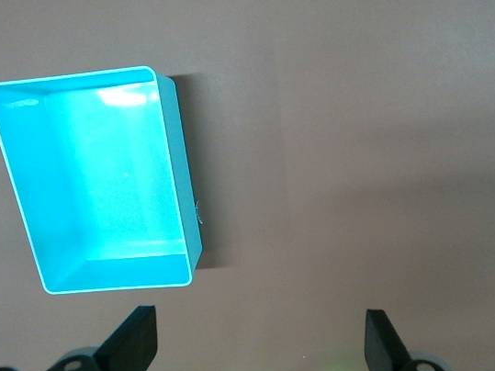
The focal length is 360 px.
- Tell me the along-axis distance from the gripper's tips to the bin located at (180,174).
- Roughly 0.391 m.
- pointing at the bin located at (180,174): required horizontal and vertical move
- 0.150 m to the left, 0.060 m up.
